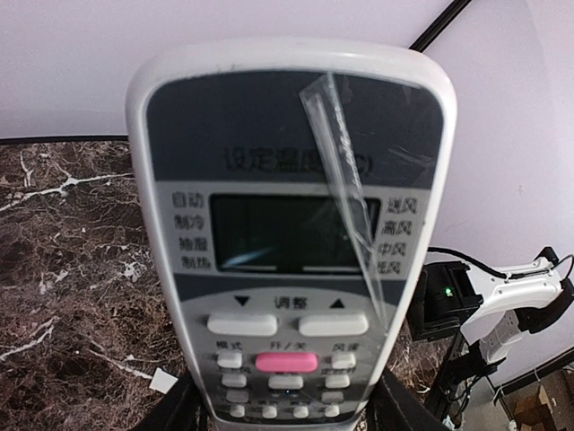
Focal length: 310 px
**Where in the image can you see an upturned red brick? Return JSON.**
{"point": null}

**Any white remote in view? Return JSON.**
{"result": true}

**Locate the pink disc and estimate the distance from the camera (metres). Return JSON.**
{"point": null, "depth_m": null}

